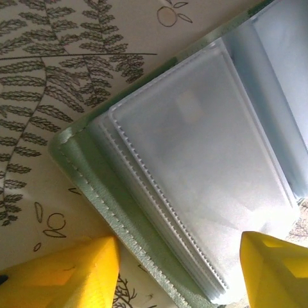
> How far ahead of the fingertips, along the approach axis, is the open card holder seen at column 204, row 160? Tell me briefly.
Looks like 2 cm.
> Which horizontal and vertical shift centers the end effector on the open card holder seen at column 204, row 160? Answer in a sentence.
I'd say 1 cm to the right and 3 cm up.
